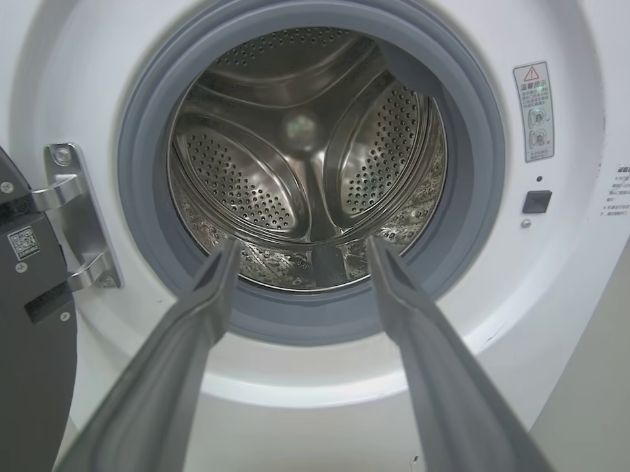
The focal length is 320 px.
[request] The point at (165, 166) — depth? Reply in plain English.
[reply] The depth is 294 mm.
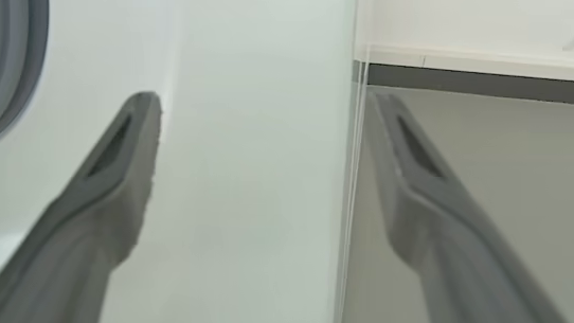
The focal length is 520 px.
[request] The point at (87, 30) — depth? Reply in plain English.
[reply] The depth is 220 mm.
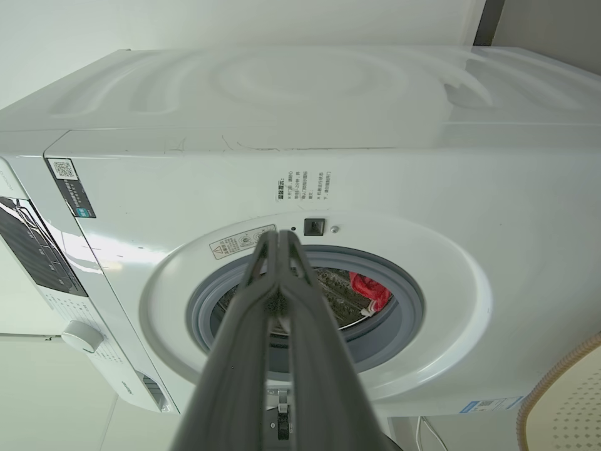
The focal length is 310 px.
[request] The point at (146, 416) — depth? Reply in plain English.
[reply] The depth is 1196 mm.
